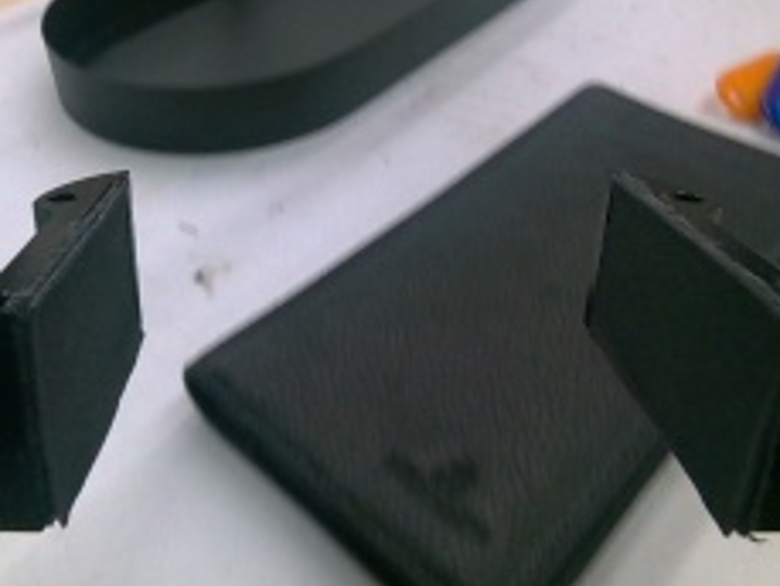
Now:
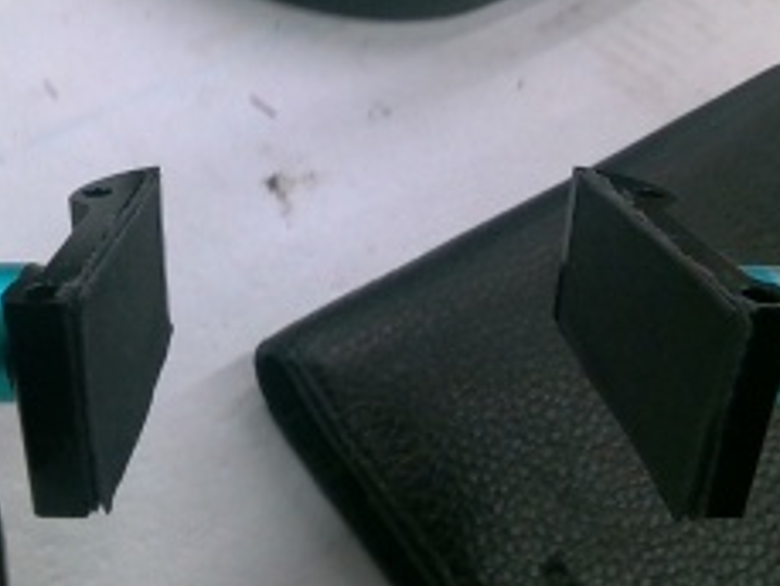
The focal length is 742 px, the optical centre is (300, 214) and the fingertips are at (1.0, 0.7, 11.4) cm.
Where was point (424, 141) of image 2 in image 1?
[311, 220]
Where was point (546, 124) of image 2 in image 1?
[407, 184]
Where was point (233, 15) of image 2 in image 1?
[161, 173]
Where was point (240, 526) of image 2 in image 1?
[193, 530]
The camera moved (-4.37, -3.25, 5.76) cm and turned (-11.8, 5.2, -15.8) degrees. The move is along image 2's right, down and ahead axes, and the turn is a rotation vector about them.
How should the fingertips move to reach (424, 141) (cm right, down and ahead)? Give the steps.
In image 1: (311, 220)
Lens distortion: small
Corrected for the turn = (311, 220) rotated by (11.8, -5.2, 15.8) degrees = (263, 60)
Disparity in x = 263 - 424 = -161 px
Pixels from centre = 263 - 300 = -37 px
Depth = (focal length · move right - pixels from centre · move ahead) / disparity = (742 · (-4.37) - (-37) · 5.76) / (-161) = (-3242.54 - (-213.12)) / (-161) = -3029.42 / (-161) = 18.8 cm
Right of the camera = (x - centre x) · depth / focal length = (424 - 300) · 18.8 / 742 = 3.1 cm
Down from the camera = (y - centre y) · depth / focal length = (141 - 214) · 18.8 / 742 = -1.8 cm
Offset = (right, down, depth) - fingertips = (3.1, -1.8, 18.8) - (1.0, 0.7, 11.4) = (2.1, -2.5, 7.4) cm
Between the fingers? no
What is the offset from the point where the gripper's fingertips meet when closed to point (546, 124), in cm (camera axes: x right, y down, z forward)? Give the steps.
In image 1: (407, 184)
Lens distortion: small
Corrected for the turn = (407, 184) rotated by (11.8, -5.2, 15.8) degrees = (367, 52)
Disparity in x = 367 - 546 = -179 px
Pixels from centre = 367 - 300 = 67 px
Depth = (focal length · move right - pixels from centre · move ahead) / disparity = (742 · (-4.37) - 67 · 5.76) / (-179) = (-3242.54 - 385.92) / (-179) = -3628.46 / (-179) = 20.3 cm
Right of the camera = (x - centre x) · depth / focal length = (546 - 300) · 20.3 / 742 = 6.7 cm
Down from the camera = (y - centre y) · depth / focal length = (124 - 214) · 20.3 / 742 = -2.5 cm
Offset = (right, down, depth) - fingertips = (6.7, -2.5, 20.3) - (1.0, 0.7, 11.4) = (5.7, -3.2, 8.9) cm
Between the fingers? no
